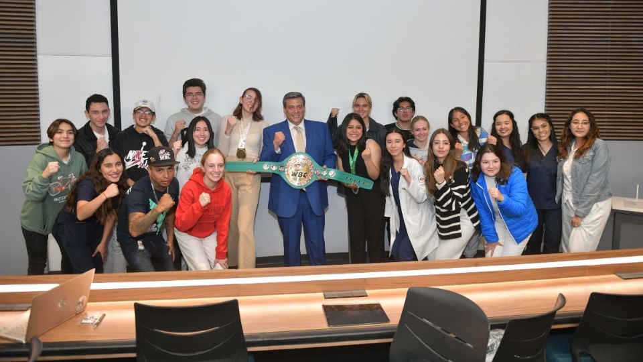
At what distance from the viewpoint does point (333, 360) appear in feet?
9.94

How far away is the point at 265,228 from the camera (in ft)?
18.8

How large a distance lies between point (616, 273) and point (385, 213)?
1914 millimetres

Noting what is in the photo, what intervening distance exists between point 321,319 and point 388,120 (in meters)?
3.64

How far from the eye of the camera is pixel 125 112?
5.33m

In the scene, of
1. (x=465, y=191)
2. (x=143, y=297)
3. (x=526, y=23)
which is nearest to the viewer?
(x=143, y=297)

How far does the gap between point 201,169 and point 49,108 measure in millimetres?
2337

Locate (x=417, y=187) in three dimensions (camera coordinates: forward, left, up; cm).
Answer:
(414, -78, -5)

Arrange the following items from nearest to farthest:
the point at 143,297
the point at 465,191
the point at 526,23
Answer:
the point at 143,297, the point at 465,191, the point at 526,23

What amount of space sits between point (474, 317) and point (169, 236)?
107 inches

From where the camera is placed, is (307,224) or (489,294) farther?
(307,224)

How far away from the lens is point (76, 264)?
3.79 metres

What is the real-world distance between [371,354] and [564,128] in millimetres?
2812

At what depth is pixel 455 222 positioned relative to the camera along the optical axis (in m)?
4.11

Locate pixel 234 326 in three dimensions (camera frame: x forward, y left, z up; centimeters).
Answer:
(218, 37, -62)

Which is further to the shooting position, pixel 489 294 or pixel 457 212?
pixel 457 212

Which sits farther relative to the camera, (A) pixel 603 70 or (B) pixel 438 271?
(A) pixel 603 70

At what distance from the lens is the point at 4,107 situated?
518 cm

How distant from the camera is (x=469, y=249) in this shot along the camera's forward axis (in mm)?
4891

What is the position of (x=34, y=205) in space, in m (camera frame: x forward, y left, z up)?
(4.02, 2.27, -0.19)

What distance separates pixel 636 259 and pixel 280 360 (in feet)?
7.77

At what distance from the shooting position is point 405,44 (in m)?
5.73

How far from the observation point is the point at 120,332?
2.42m
